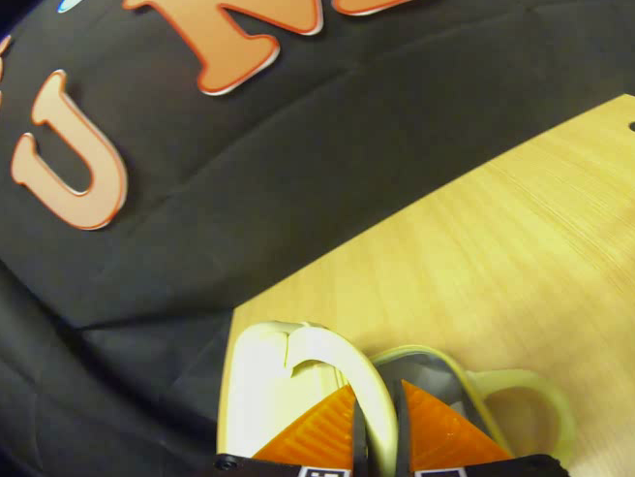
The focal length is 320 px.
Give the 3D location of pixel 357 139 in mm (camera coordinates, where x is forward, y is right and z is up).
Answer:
(436, 54, 168)

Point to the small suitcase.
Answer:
(266, 372)

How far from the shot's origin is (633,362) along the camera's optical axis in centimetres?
14.6

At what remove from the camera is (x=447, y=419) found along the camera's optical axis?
91 mm

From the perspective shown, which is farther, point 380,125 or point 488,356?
point 380,125

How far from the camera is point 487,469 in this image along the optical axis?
0.05 meters

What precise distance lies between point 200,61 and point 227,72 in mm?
55

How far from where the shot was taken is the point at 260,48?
1.132 feet

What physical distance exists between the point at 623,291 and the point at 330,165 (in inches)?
17.61

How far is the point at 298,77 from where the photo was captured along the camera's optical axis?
372mm

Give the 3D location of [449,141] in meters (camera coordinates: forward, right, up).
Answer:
(0.400, 0.185, 0.164)

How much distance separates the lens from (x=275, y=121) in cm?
43.7

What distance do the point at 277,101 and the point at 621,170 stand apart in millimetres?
521

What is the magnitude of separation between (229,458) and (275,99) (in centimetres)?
45.2

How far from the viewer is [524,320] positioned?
0.907ft

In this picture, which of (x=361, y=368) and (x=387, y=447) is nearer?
(x=387, y=447)

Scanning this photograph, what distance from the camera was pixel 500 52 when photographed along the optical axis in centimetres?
27.3

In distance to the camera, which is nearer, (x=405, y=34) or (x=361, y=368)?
(x=361, y=368)
